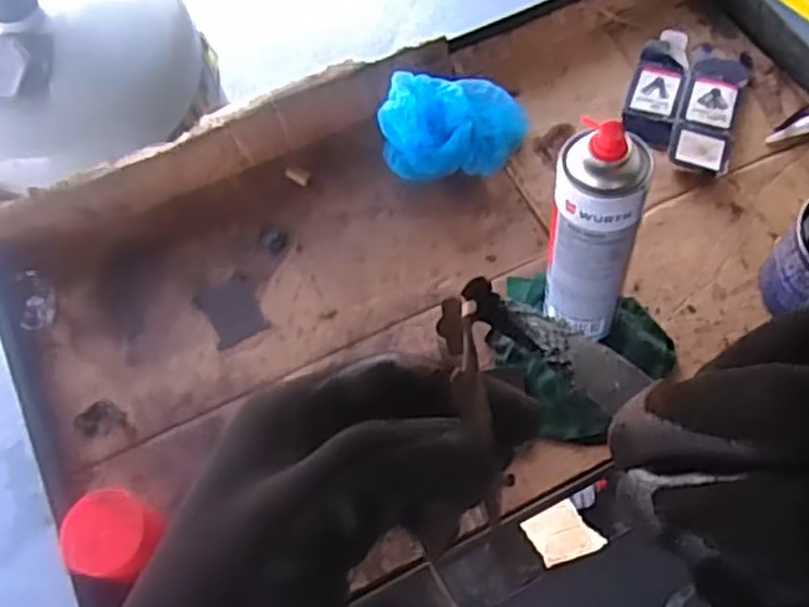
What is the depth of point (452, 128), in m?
0.737
